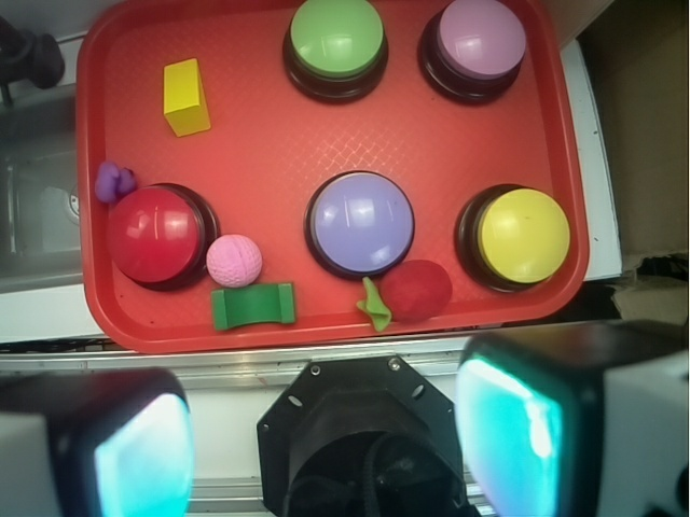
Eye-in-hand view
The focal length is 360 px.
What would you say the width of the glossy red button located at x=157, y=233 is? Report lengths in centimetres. About 8.2 cm.
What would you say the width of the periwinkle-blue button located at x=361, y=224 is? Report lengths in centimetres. About 9.1 cm.
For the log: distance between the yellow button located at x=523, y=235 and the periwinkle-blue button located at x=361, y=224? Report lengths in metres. About 0.132 m.
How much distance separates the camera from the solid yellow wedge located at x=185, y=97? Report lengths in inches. About 11.9 in.
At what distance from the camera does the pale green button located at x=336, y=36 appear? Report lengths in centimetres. About 28.9 cm.
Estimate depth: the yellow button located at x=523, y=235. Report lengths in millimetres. About 285 mm.
